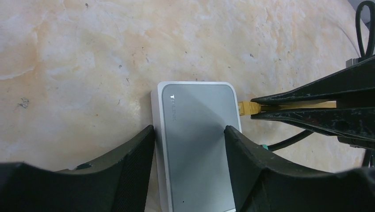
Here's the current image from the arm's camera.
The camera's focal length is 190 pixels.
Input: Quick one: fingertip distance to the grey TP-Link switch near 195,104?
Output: Something like 0.8 inches.
